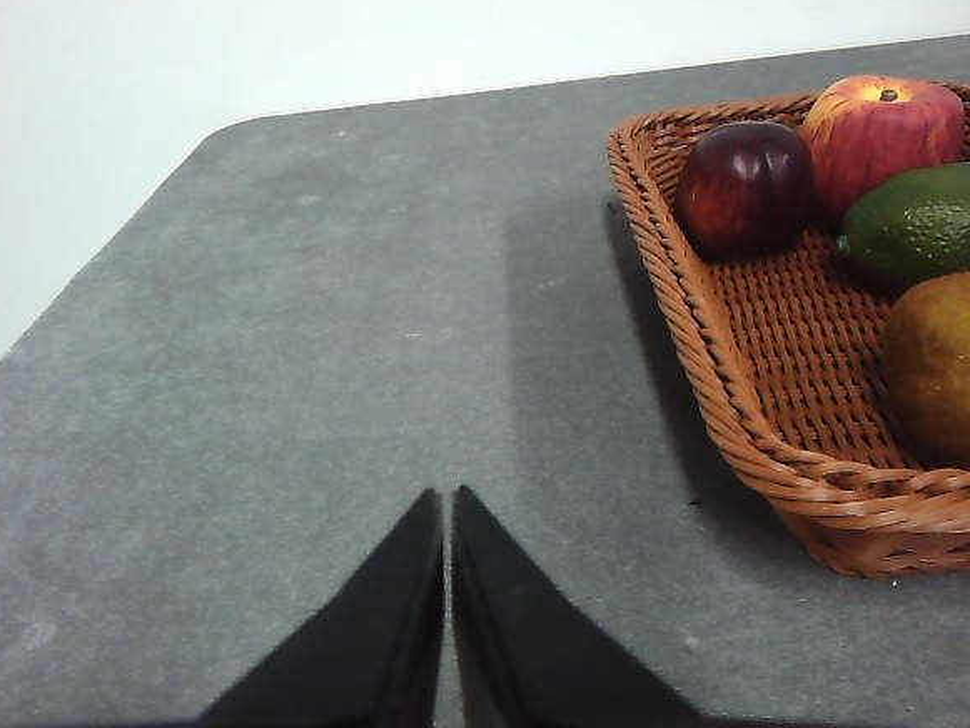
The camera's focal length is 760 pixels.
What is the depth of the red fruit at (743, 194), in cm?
35.1
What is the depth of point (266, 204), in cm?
54.5
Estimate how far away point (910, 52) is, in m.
0.636
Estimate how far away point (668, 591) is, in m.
0.237
